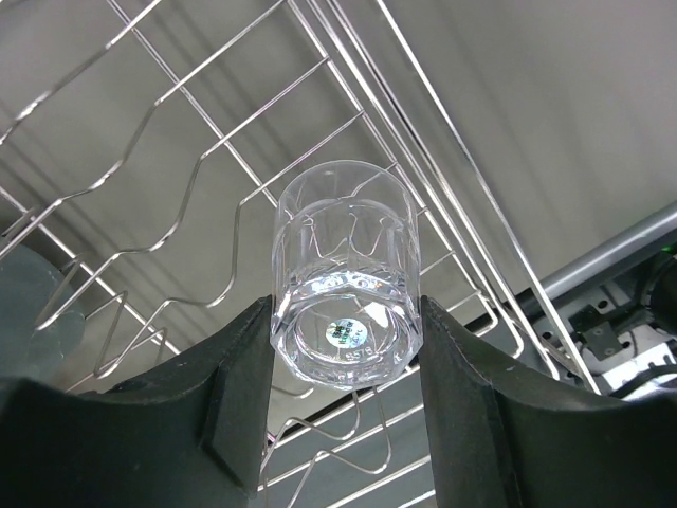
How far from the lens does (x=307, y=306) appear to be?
0.13 metres

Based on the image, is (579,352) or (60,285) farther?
(579,352)

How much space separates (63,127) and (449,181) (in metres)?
0.21

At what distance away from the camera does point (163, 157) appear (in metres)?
0.23

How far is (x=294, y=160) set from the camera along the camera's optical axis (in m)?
0.23

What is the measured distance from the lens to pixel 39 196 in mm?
235

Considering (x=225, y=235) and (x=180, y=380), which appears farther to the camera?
(x=225, y=235)

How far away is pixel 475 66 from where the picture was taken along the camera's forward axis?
0.21m

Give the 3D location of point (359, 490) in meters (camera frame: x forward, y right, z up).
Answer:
(0.339, 0.013, -0.195)

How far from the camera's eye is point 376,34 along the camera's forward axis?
0.20 m

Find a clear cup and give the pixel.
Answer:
[344,254]

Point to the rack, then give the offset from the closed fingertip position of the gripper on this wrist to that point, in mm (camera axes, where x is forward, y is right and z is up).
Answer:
[159,148], offset (76, -102, 77)

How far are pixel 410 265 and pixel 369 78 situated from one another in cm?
11.8

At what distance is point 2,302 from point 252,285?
12.4cm

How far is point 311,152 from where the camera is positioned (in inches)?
8.94

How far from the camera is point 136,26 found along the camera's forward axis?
20.0 centimetres

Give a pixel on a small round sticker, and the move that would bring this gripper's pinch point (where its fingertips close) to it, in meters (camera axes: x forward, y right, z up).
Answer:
(344,334), offset (-0.016, -0.001, -0.007)

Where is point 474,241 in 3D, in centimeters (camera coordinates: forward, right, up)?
(25.3, 8.0, 0.8)

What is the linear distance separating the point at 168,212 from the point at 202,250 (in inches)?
1.16
